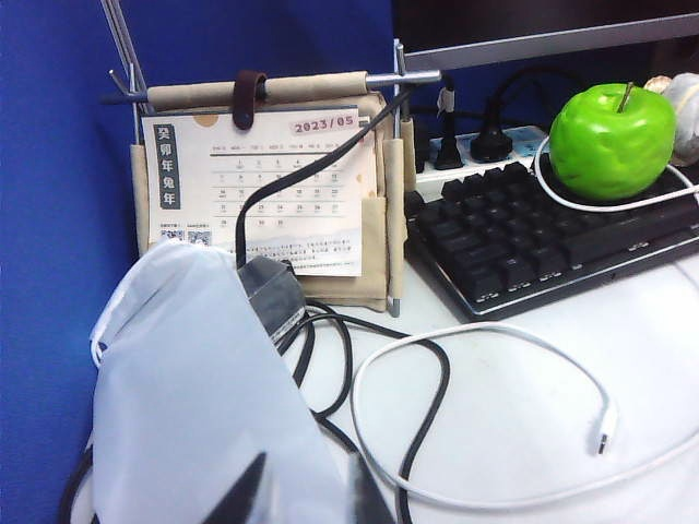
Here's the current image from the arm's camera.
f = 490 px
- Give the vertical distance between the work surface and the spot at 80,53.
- 6.7 inches
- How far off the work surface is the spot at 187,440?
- 2.1 inches
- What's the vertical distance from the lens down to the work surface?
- 9.1 inches
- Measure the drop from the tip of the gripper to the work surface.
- 5.8 inches
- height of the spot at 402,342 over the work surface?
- 0.0 inches
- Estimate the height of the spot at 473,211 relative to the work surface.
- 1.4 inches
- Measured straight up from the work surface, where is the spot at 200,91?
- 5.7 inches
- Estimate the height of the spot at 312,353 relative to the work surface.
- 0.0 inches
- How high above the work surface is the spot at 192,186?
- 3.4 inches
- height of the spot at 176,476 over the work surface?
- 2.0 inches
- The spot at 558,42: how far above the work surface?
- 5.4 inches
